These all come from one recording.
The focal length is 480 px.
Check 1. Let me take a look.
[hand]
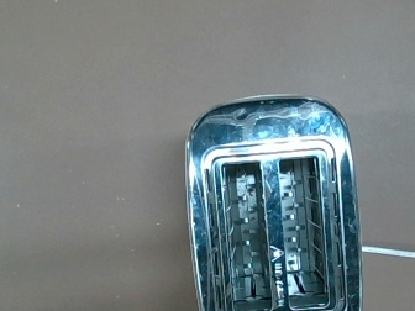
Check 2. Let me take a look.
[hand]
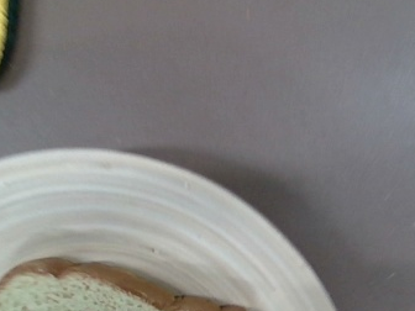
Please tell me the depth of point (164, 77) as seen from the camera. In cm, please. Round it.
29
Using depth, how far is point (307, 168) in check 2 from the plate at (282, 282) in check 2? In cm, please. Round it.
7
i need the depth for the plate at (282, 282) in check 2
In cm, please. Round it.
24
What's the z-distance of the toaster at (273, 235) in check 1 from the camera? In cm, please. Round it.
43
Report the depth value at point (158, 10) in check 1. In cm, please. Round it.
63
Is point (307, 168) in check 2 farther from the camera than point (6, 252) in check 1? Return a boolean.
False
